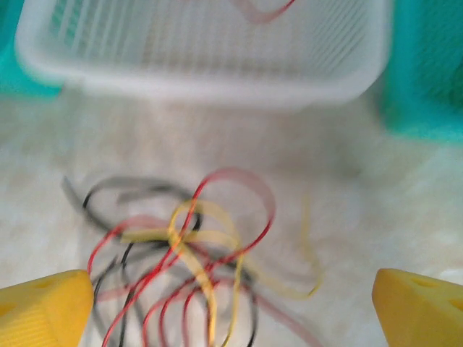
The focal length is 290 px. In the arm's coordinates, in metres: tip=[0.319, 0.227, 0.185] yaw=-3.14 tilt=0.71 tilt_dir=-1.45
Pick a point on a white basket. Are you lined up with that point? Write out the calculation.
White basket: pixel (185, 50)
Going straight down, the gripper lands at: (251, 262)
Error right in the image ≈ -0.065 m
Error up in the image ≈ 0.220 m
Image right, in the arm's axes = (cos(yaw), sin(yaw)) = (cos(-3.14), sin(-3.14)) = (-1.000, -0.002)
Image up, in the arm's axes = (-sin(yaw), cos(yaw)) = (0.002, -1.000)
Move = error right × image right + error up × image up = -0.065 × (-1.000, -0.002) + 0.220 × (0.002, -1.000) = (0.065, -0.220) m
Goal = tip + move = (0.319, 0.227) + (0.065, -0.220) = (0.384, 0.007) m
Length of the move = √(0.065² + (-0.220)²) = 0.229 m
Lined up (within 0.02 m)? 0.229 ≥ 0.02, so no
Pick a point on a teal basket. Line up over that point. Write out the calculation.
Teal basket: pixel (436, 93)
Going straight down, the gripper lands at: (251, 262)
Error right in the image ≈ 0.187 m
Error up in the image ≈ 0.159 m
Image right, in the arm's axes = (cos(yaw), sin(yaw)) = (cos(-3.14), sin(-3.14)) = (-1.000, -0.002)
Image up, in the arm's axes = (-sin(yaw), cos(yaw)) = (0.002, -1.000)
Move = error right × image right + error up × image up = 0.187 × (-1.000, -0.002) + 0.159 × (0.002, -1.000) = (-0.187, -0.159) m
Goal = tip + move = (0.319, 0.227) + (-0.187, -0.159) = (0.132, 0.068) m
Length of the move = √((-0.187)² + (-0.159)²) = 0.245 m
Lined up to begin with (within 0.02 m)? 0.245 ≥ 0.02, so no
